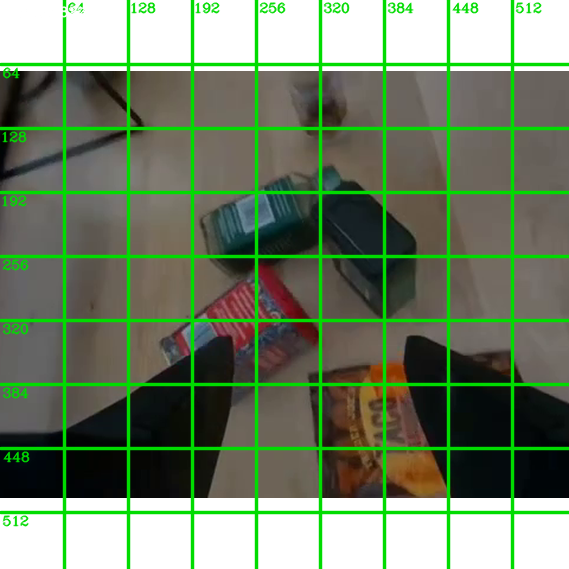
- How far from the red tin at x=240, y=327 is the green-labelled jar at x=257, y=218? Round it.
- Around 0.09 m.
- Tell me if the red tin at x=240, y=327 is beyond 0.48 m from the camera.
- No.
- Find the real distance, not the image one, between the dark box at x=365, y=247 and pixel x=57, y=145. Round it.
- Around 0.42 m.
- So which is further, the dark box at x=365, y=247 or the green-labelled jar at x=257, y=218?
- The green-labelled jar.
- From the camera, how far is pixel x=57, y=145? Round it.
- Around 0.45 m.
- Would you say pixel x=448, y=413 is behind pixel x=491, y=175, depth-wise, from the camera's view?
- No.
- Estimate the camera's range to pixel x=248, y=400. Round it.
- Around 0.27 m.
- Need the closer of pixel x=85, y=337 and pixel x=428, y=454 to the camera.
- Pixel x=428, y=454.
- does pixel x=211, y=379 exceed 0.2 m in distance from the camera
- No.
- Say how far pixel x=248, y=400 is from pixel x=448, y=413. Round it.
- Around 0.20 m.
